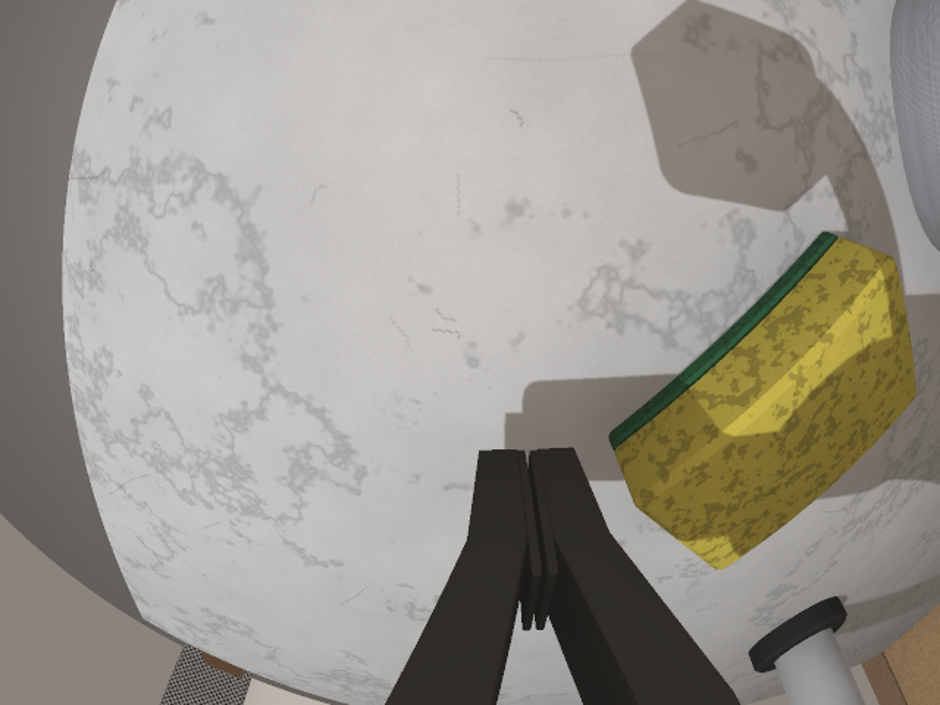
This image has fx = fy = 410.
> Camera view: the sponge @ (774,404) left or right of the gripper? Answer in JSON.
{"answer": "right"}
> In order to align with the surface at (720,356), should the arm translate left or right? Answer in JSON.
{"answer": "right"}
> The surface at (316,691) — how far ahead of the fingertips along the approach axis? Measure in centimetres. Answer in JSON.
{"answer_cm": 2.8}
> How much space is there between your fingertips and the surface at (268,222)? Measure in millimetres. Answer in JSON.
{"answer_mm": 86}
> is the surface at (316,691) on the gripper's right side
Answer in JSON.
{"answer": false}
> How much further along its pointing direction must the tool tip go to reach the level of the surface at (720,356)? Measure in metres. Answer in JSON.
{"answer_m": 0.015}
